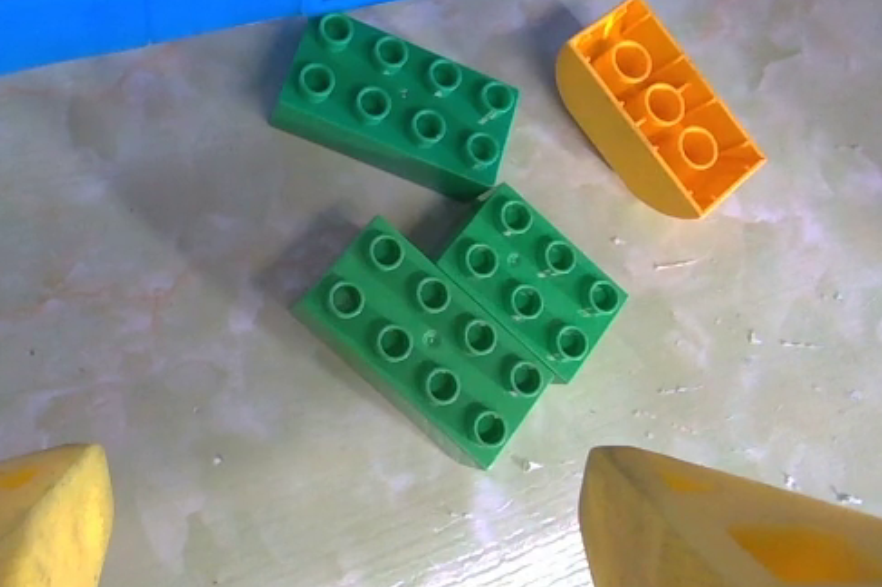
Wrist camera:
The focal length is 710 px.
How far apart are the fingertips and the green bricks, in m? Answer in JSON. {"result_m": 0.12}
